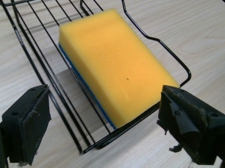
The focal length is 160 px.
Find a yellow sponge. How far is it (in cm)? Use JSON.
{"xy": [115, 64], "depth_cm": 14.7}
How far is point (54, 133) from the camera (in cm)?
17.6
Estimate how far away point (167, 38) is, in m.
0.275
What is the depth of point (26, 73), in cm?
19.9
